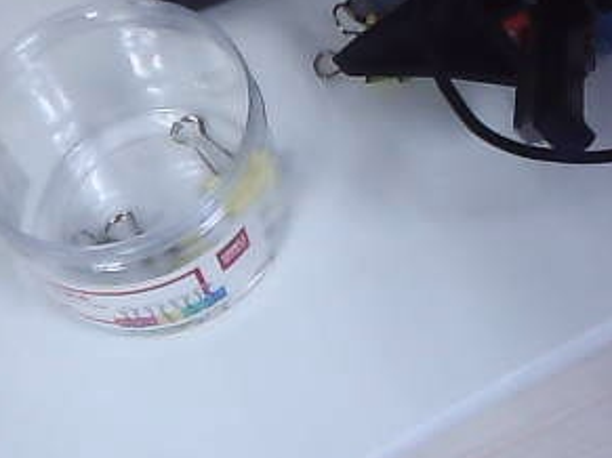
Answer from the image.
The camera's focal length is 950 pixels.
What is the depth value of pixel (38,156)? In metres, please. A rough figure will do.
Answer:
Approximately 0.36 metres.
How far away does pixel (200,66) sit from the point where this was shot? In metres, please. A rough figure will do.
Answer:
0.34 metres.
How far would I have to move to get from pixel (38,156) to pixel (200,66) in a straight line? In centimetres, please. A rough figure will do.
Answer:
Somewhere around 8 centimetres.
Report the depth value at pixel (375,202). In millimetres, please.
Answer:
It's roughly 355 millimetres from the lens.
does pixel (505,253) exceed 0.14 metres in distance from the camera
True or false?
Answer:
True
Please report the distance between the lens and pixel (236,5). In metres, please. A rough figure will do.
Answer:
Estimated at 0.41 metres.
